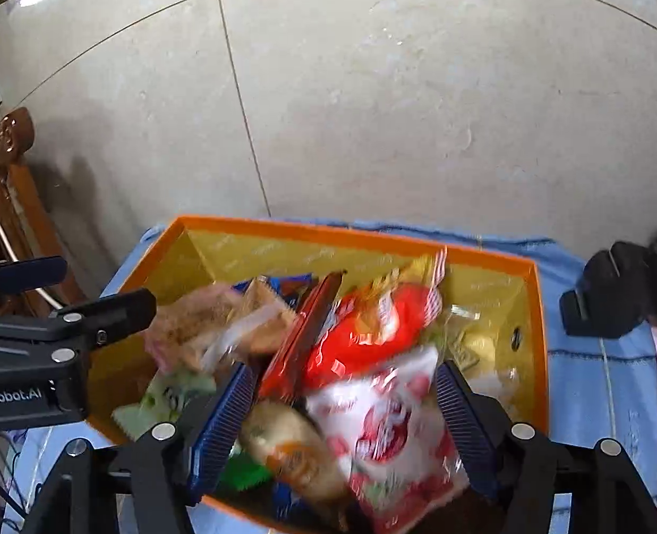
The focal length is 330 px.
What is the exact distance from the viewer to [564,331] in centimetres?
28.5

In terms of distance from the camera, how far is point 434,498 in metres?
0.131

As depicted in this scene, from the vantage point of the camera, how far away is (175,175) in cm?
40.2

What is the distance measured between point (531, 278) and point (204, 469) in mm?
240

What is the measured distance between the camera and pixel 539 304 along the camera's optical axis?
189mm

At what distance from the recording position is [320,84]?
0.272 m

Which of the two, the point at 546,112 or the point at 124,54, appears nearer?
the point at 546,112

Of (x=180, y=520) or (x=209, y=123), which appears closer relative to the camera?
(x=180, y=520)

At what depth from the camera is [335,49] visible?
24.2 cm

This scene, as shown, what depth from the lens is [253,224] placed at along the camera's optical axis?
0.934ft

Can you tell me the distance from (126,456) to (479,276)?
0.255 m

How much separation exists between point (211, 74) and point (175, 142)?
0.113 metres

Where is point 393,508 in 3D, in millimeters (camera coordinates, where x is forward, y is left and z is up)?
(133, -32, -124)

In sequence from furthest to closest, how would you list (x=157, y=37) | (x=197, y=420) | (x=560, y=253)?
1. (x=560, y=253)
2. (x=157, y=37)
3. (x=197, y=420)

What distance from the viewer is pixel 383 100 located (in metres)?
0.268

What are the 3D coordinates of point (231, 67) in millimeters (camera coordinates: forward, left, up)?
(274, 100, 201)

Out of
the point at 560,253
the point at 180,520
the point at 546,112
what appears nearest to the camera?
the point at 180,520

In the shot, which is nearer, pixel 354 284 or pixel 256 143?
pixel 354 284

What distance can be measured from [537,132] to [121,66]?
0.466m

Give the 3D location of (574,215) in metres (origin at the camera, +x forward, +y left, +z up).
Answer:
(0.281, -0.267, 0.059)

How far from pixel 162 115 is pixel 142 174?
0.121 meters

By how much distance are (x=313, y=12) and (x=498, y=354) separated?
1.157ft

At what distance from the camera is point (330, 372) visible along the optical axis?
0.591ft
